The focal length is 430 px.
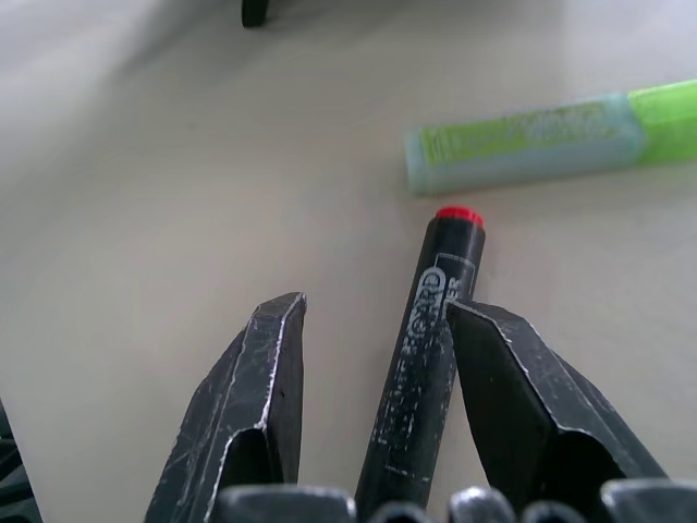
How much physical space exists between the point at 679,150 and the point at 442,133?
0.256 ft

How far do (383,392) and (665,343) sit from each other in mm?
81

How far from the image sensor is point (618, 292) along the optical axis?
129 mm

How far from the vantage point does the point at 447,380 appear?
0.119 meters

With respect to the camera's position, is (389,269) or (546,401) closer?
(546,401)

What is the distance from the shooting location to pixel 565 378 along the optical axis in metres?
0.065

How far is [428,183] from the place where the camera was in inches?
6.06

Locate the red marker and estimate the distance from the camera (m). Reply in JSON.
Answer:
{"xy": [425, 361], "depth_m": 0.119}

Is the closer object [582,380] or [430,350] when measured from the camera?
[582,380]

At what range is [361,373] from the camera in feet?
0.429

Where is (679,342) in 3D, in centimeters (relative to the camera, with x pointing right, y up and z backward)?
(9.5, -2.3, -12.0)

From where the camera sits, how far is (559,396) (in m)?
0.062

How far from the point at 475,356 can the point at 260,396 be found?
43mm

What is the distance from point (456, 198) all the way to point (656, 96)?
7.4 cm

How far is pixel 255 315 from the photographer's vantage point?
0.258ft

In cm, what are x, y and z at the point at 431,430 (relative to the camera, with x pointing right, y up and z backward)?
(2.4, -4.5, -11.4)

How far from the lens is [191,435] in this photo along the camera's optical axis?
0.059 meters

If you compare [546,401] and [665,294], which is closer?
[546,401]
